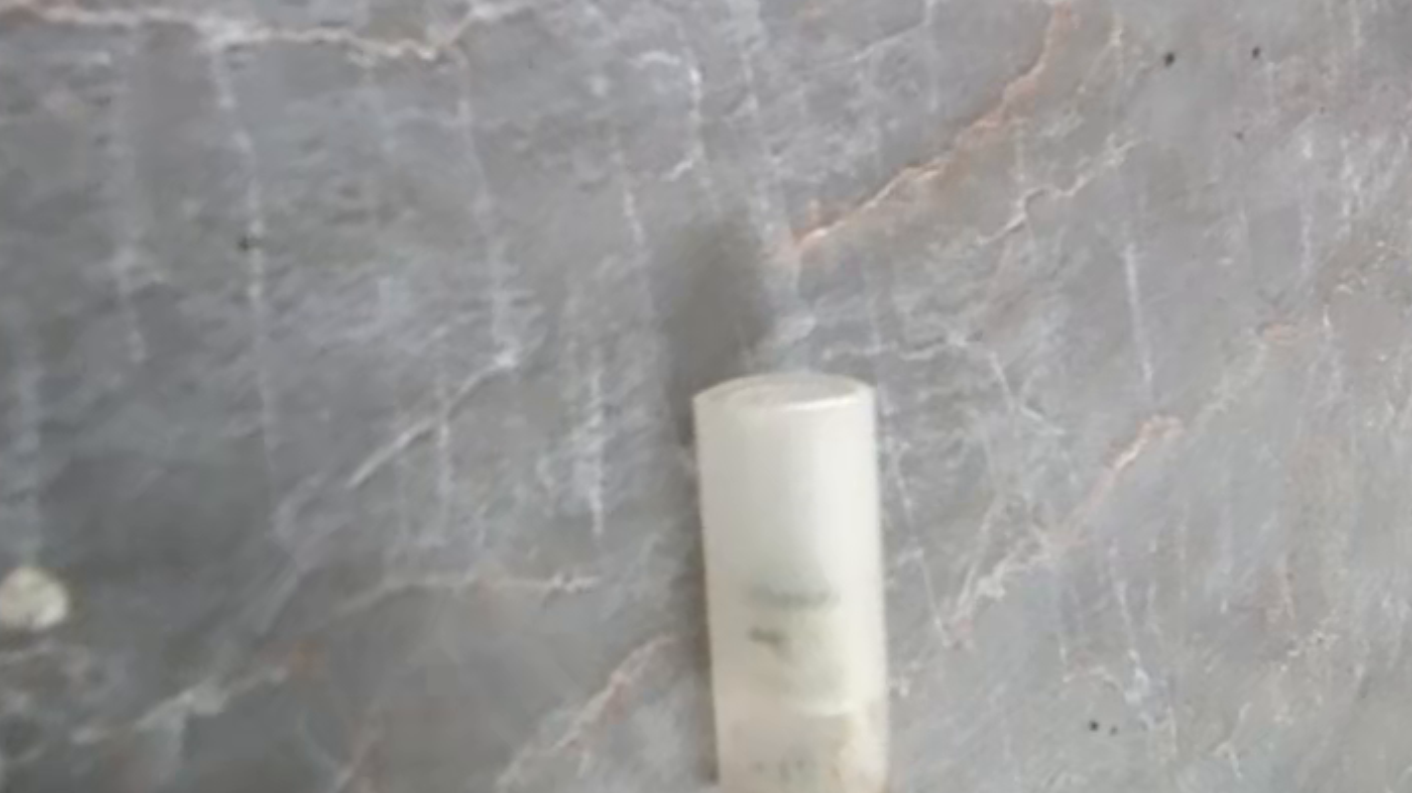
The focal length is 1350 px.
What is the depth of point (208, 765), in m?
0.09
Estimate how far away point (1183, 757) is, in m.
0.20
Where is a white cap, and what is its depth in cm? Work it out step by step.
Location: (787, 602)
Endpoints: (705, 610), (886, 601)
Span in the image = sqrt((886 - 705)**2 + (610 - 601)**2) = 181 px
True span ~ 1.5 cm
Distance = focal length * true span / span in the image = 1350 * 1.5 / 181 = 11.2 cm
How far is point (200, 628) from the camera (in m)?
0.09
